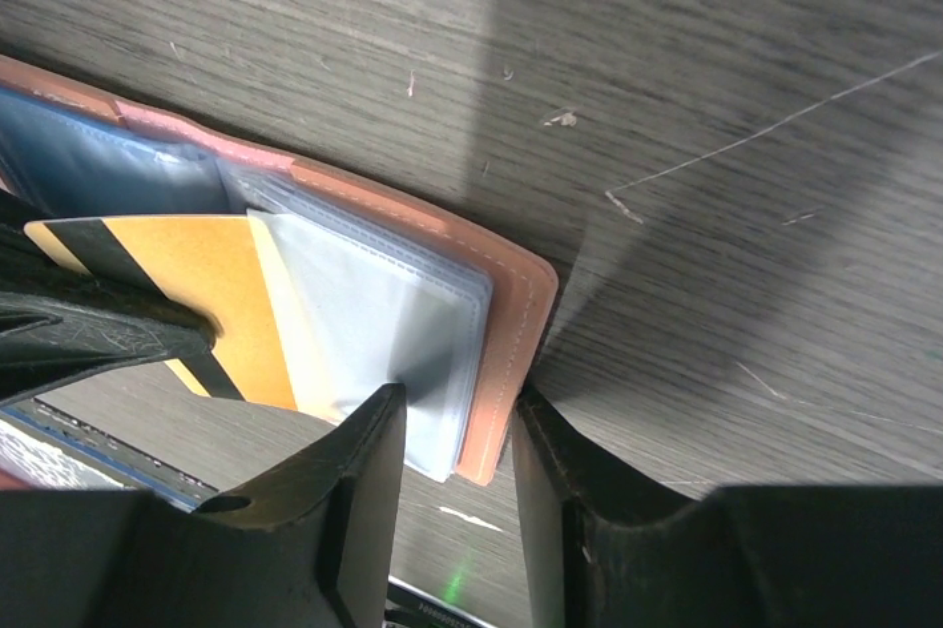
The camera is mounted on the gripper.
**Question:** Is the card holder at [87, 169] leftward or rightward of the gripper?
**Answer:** Left.

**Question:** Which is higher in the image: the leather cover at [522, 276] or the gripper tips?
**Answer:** The leather cover at [522, 276].

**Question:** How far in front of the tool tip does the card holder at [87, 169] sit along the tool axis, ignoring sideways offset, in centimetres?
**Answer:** Approx. 3.3 cm.

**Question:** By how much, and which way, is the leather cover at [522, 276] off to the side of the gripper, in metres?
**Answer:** Right: 0.014 m.

